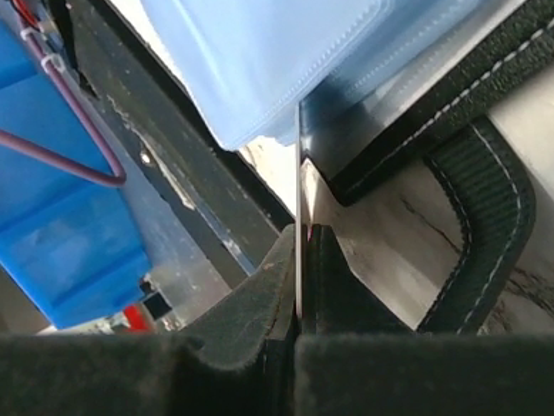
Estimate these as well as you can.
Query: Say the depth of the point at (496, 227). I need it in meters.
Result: About 0.09 m.
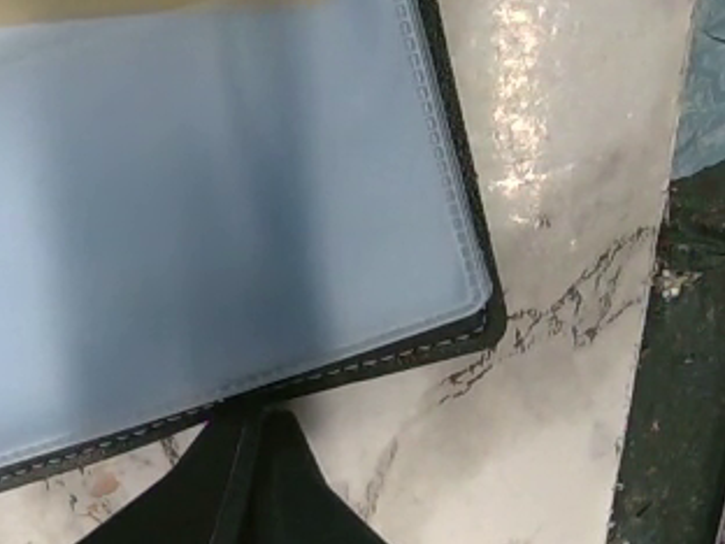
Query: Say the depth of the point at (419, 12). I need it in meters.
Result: About 0.12 m.
